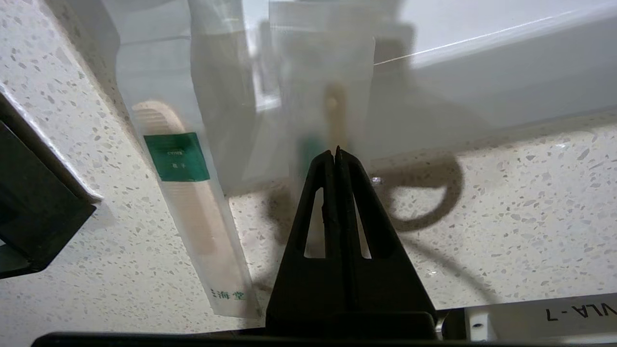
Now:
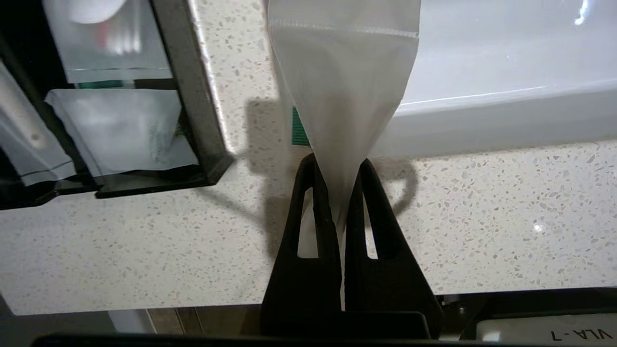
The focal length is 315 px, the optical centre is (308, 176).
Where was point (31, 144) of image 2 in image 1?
out of view
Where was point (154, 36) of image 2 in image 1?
out of view
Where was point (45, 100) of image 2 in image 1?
out of view
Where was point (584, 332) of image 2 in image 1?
[585, 308]
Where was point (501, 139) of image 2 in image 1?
[448, 138]
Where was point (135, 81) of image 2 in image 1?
out of view
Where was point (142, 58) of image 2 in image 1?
out of view
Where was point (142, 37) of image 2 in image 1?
out of view
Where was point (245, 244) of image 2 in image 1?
[159, 283]
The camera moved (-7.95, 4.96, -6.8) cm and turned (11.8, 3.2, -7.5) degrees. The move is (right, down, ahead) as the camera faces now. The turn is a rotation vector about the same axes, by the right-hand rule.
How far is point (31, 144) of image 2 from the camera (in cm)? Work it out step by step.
In image 1: out of view, so can't triangulate
Depth by eye ≈ 22.9 cm
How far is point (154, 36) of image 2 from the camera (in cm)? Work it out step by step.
In image 1: out of view, so can't triangulate
Depth by eye ≈ 19.5 cm
